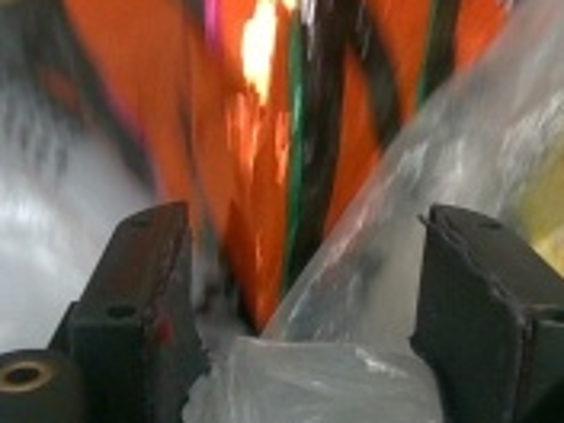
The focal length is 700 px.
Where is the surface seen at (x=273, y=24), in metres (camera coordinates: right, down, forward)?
(-0.001, -0.028, 0.106)

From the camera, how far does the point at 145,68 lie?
10.2 centimetres

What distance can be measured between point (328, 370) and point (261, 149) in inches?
1.35

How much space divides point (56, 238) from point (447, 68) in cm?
8.2

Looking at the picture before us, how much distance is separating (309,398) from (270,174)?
0.033m

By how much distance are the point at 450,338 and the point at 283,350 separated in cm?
2.4

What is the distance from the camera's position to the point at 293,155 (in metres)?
0.102

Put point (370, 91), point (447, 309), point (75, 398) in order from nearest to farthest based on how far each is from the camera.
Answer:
point (75, 398)
point (447, 309)
point (370, 91)

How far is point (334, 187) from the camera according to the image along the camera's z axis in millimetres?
114

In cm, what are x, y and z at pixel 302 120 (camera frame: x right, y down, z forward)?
(0.3, -1.4, 11.1)

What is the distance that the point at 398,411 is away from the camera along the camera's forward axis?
101 mm

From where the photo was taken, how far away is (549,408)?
3.01 inches

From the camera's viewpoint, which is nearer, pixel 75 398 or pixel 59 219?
pixel 75 398

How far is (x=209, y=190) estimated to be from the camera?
0.326ft

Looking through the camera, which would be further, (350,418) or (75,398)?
(350,418)

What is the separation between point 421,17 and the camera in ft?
0.405

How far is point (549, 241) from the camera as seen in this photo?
0.508ft

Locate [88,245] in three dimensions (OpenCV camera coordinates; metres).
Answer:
(-0.038, 0.007, 0.135)

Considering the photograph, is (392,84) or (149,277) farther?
(392,84)

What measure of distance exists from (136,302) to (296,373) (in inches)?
1.38

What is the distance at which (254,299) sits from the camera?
0.324 ft

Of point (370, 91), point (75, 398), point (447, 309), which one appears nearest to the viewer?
point (75, 398)

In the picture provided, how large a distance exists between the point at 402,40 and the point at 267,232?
0.047 meters
